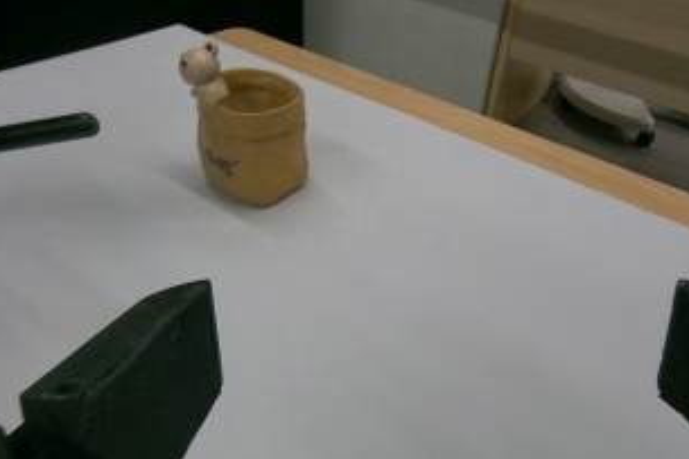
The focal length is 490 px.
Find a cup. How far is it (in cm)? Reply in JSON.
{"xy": [254, 134], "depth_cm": 33.1}
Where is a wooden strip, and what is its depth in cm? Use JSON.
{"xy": [597, 168], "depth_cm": 49.5}
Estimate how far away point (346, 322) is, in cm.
29.9
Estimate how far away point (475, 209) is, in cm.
39.6
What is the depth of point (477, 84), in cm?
153.3
